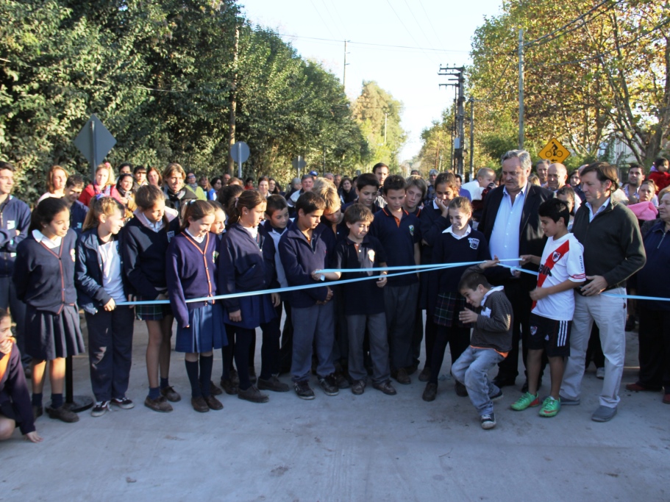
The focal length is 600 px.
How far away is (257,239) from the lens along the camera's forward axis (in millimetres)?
5895

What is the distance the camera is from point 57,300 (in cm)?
499

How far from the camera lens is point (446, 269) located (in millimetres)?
5770

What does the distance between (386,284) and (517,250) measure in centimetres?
132

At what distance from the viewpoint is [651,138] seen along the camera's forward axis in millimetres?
20169

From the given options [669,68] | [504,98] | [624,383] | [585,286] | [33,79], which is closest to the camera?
[585,286]

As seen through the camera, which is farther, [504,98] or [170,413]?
[504,98]

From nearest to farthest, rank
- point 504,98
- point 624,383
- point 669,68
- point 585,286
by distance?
point 585,286 < point 624,383 < point 669,68 < point 504,98

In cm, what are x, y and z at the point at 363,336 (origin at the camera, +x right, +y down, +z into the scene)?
(29, 88, 607)

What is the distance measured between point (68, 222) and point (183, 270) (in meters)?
1.04

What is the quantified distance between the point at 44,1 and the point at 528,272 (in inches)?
588

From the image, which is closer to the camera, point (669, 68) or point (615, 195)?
point (615, 195)

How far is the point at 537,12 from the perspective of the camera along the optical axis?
83.0 feet

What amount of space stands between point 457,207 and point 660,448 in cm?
257

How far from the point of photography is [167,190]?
9.01 m

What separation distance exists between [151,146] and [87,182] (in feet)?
13.8

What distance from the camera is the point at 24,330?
198 inches

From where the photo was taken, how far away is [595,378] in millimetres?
6257

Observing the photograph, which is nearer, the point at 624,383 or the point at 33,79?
the point at 624,383

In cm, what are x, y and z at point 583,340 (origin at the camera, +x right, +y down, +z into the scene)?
(221, 80, 527)

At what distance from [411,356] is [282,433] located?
6.06 ft

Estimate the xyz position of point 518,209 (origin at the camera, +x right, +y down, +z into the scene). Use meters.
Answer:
(1.77, -0.41, 5.76)

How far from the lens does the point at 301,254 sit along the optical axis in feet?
18.6
